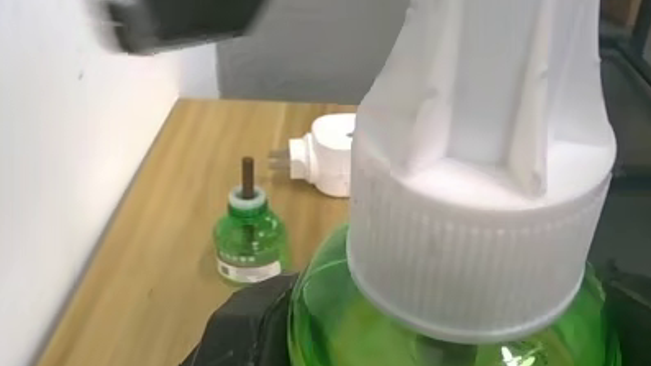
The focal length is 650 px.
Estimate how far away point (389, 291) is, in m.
0.066
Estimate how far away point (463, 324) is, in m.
0.065
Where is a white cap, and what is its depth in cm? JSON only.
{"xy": [486, 145], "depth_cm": 5.9}
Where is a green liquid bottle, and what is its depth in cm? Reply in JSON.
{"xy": [250, 235], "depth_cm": 33.9}
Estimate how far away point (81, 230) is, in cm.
37.8
